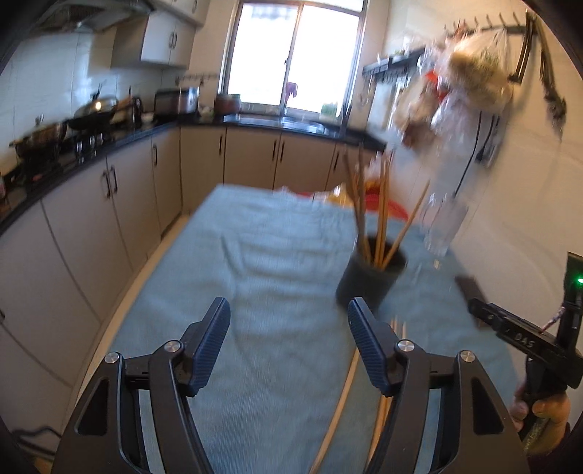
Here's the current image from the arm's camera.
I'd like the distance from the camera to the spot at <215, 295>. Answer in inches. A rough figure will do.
about 12 in

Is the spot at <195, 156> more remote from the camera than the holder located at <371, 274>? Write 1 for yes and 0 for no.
1

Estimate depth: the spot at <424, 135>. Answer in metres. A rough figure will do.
about 0.85 m

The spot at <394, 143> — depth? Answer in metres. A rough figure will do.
about 1.20 m

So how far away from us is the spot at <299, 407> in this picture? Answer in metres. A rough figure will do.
about 0.20 m

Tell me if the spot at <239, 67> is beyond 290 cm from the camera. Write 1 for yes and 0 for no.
0

